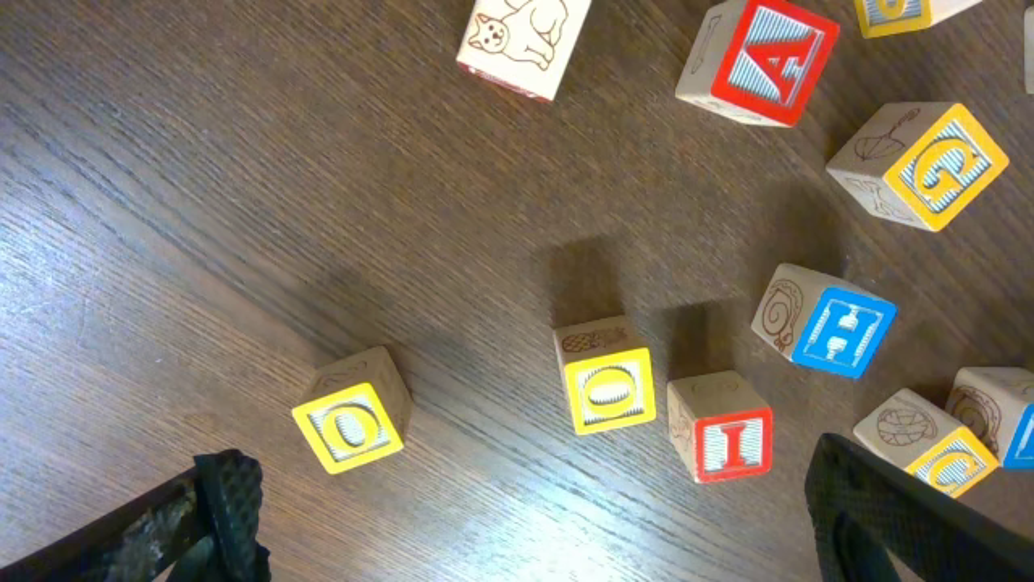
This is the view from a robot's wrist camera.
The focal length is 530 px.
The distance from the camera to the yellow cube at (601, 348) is 18.8 cm.
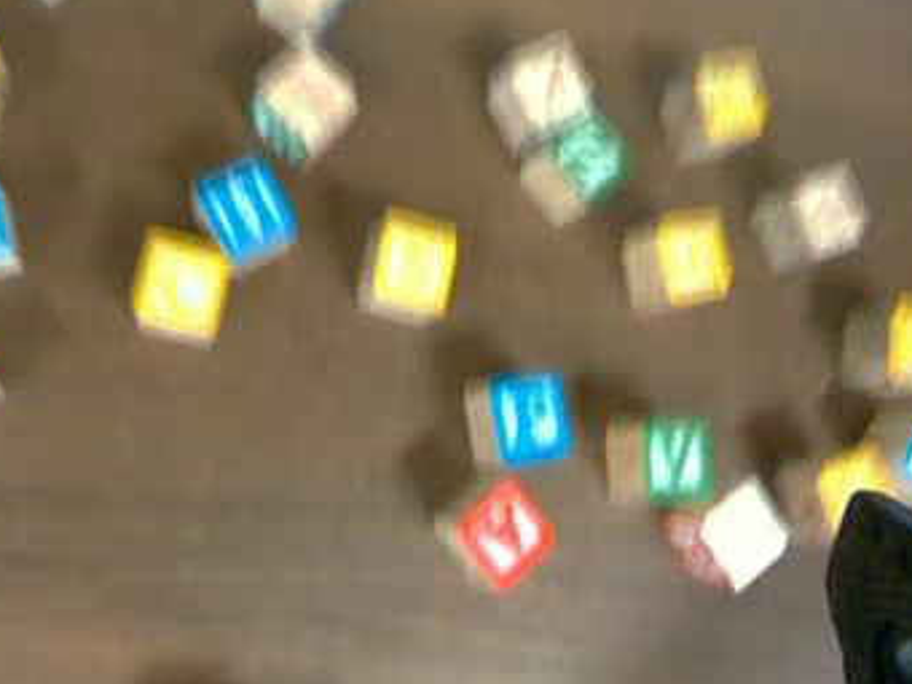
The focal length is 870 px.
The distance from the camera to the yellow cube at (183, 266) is 32.8 cm.
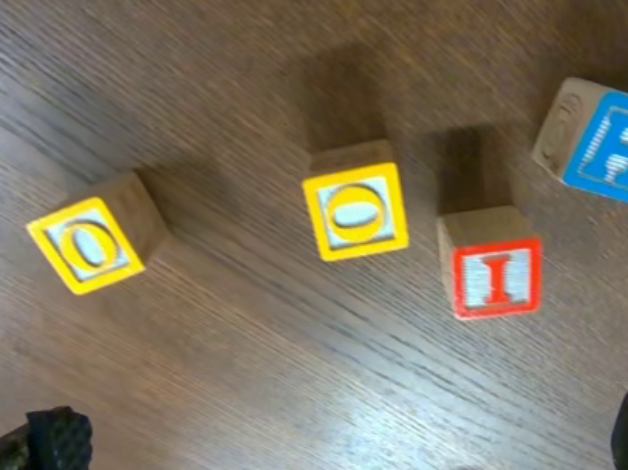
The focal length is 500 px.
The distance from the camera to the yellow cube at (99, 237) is 16.8 cm.
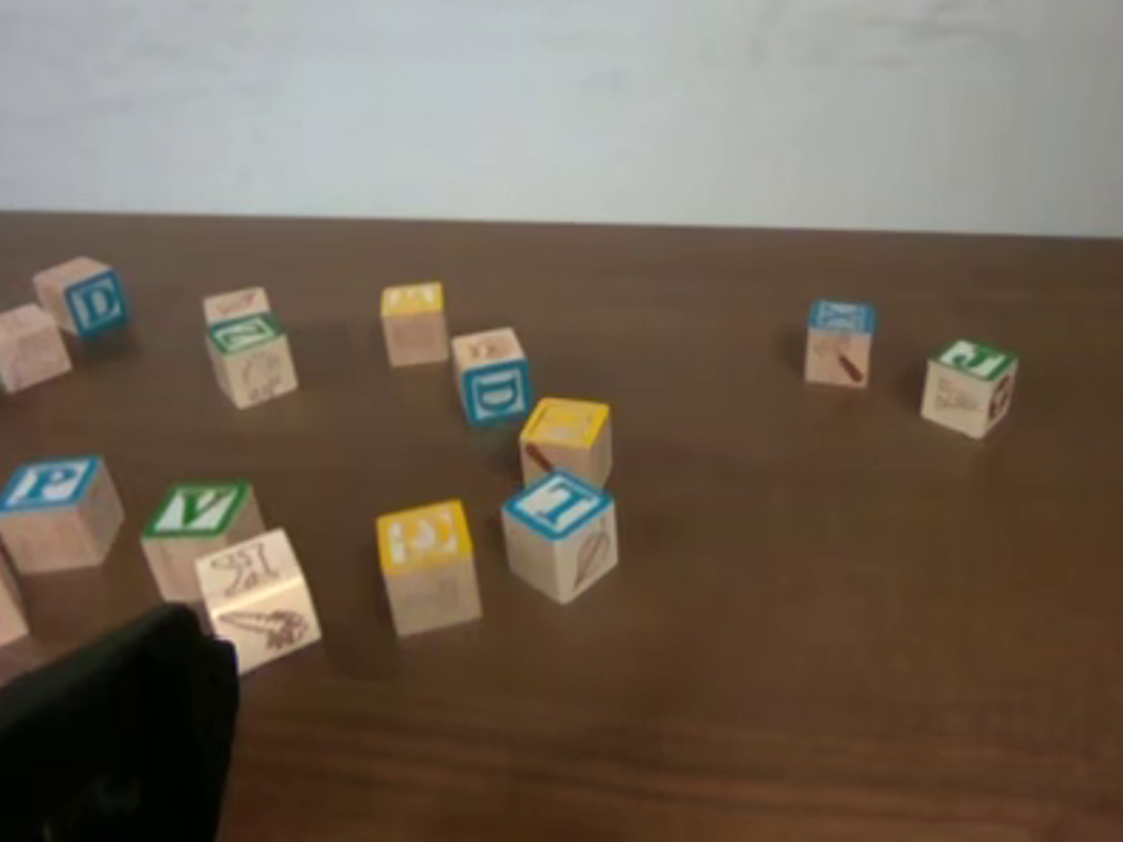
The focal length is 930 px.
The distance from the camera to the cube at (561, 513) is 32.8 cm.
